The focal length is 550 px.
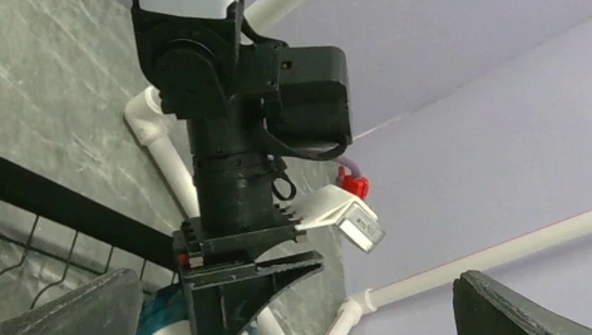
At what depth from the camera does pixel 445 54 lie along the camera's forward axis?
2.666ft

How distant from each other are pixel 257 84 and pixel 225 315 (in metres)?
0.163

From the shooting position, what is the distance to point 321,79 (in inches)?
14.24

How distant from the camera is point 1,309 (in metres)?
0.426

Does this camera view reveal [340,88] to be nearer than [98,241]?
Yes

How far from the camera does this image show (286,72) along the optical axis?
36.8 cm

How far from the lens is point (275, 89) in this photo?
0.363 meters

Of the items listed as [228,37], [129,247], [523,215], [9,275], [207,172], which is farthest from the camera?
[523,215]

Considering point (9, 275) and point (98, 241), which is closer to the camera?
point (9, 275)

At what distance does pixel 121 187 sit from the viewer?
57.1 cm

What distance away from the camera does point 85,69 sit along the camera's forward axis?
1.972 feet

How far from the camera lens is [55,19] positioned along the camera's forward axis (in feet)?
1.969

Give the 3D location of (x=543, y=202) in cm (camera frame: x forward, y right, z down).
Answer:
(68.7, 32.0, 4.5)

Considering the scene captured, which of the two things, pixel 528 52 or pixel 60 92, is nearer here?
pixel 60 92

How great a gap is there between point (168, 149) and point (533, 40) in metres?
0.548

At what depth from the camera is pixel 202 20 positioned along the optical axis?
0.307 metres

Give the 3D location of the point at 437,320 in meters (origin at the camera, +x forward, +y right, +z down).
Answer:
(0.709, 0.190, 0.205)

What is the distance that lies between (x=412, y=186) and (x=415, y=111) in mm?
140

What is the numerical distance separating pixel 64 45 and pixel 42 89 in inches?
2.71

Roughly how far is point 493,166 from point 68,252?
55.9 cm

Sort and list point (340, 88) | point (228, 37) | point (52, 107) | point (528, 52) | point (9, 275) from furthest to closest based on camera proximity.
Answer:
point (528, 52), point (52, 107), point (9, 275), point (340, 88), point (228, 37)

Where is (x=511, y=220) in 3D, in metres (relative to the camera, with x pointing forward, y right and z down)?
(0.705, 0.285, 0.070)

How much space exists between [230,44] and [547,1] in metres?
0.587
